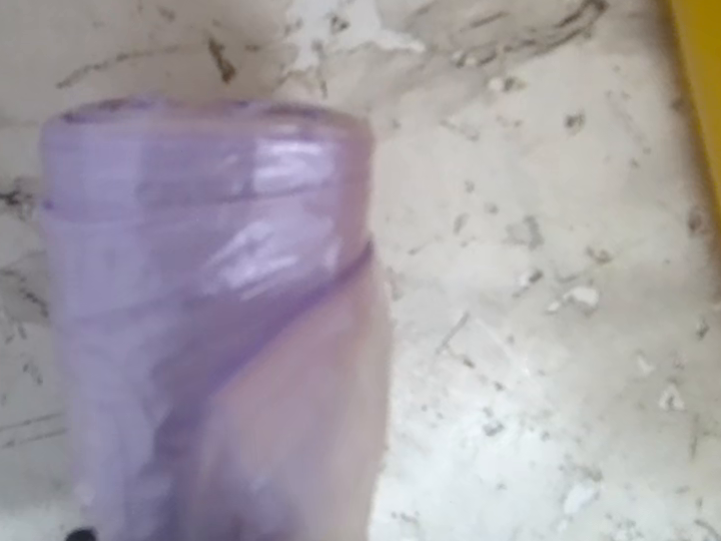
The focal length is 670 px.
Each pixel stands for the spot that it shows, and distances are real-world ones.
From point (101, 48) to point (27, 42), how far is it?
10 millimetres

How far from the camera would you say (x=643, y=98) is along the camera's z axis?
0.357ft

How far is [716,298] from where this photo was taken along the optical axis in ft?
0.403

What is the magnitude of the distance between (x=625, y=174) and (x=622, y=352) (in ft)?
0.088

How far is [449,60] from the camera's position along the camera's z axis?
0.325 ft

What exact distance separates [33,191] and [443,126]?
60mm

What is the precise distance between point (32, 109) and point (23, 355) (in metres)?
0.035

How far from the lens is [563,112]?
4.18 inches

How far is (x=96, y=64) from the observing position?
0.086 metres

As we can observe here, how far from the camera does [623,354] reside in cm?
12.2

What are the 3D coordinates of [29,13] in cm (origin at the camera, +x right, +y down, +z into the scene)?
(-4.4, -3.2, 8.1)

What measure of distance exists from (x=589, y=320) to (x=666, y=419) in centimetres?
2.2

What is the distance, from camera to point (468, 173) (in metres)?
0.105

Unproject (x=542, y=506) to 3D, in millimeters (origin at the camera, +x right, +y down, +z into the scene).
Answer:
(27, 35, 128)

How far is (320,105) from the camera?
96 mm

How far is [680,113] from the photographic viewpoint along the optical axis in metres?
0.111

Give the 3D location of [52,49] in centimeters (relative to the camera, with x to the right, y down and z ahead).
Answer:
(-4.2, -2.8, 8.3)

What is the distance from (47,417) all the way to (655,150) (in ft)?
0.324
